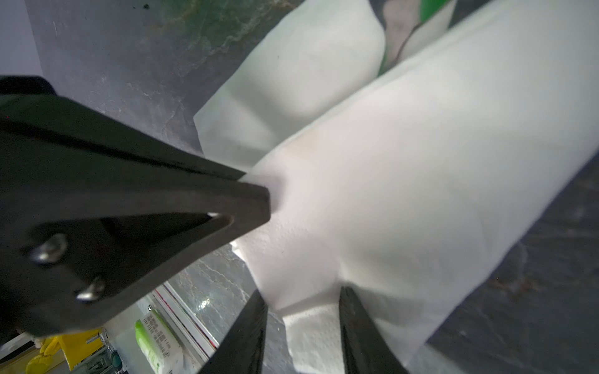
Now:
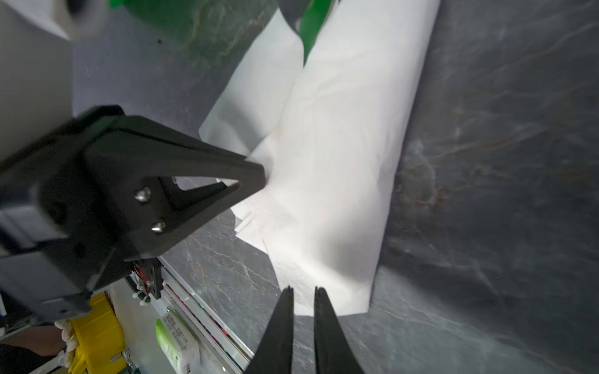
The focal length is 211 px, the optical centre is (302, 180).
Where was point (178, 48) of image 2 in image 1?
[171, 19]
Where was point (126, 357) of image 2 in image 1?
[104, 339]
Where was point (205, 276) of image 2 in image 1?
[193, 287]
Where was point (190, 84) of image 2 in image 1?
[186, 69]
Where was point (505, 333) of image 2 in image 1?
out of view
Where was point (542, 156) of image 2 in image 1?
out of view
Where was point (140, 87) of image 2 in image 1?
[120, 60]
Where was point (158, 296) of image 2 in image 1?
hidden
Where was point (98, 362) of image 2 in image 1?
[73, 343]
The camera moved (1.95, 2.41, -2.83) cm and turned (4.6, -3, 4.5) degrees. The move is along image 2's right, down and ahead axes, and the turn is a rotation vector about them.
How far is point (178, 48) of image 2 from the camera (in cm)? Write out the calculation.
In image 1: (171, 19)
Lens distortion: small, but non-square pixels can throw off triangulation
Depth by eye ≈ 17.8 cm
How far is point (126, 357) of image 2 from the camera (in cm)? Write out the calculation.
In image 1: (104, 339)
Lens distortion: small, but non-square pixels can throw off triangulation
Depth by eye ≈ 62.2 cm
